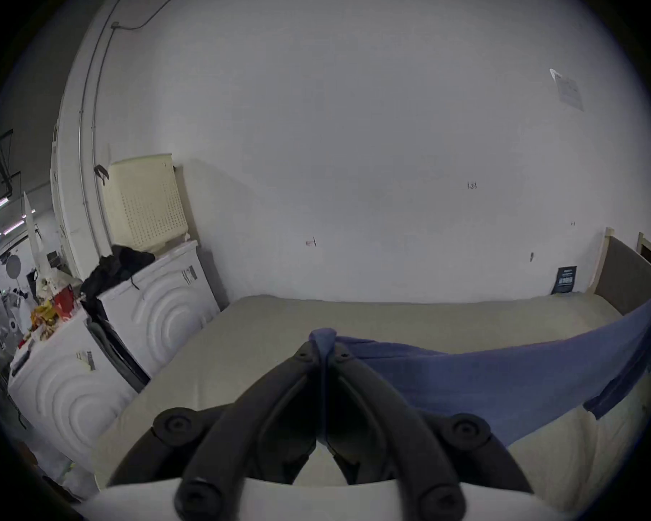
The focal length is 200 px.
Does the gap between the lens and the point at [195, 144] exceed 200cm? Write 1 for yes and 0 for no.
0
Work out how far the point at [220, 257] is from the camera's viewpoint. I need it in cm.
roughly 105cm
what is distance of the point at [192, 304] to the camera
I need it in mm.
roughly 862mm
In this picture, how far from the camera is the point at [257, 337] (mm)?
roughly 709mm
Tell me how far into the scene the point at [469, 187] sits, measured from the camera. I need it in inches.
roughly 23in
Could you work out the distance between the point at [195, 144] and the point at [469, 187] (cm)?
roughly 125cm
